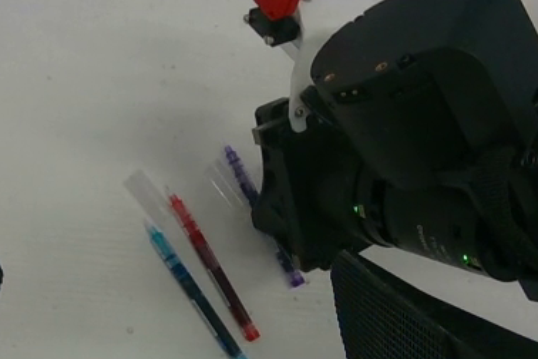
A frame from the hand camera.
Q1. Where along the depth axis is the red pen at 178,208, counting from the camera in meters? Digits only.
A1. 0.396

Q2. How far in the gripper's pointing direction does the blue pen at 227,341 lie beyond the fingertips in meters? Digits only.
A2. 0.100

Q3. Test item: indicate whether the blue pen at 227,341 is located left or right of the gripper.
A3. right

